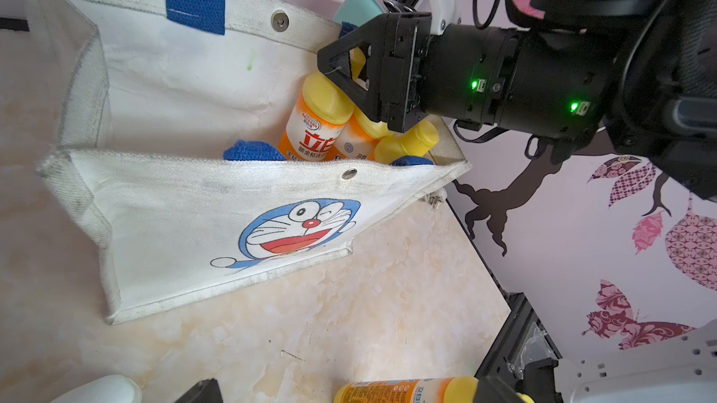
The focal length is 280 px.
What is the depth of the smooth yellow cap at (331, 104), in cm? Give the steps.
Physical size ~ 5.4 cm
Edge pixels: (304, 80), (348, 119)
Size in the image = sqrt((348 - 304)**2 + (119 - 80)**2) = 59 px
Distance = focal length * physical size / size in the image = 280 * 5.4 / 59 = 25.6 cm
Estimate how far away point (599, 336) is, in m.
0.65
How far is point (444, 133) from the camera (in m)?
0.30
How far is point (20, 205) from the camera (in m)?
0.27
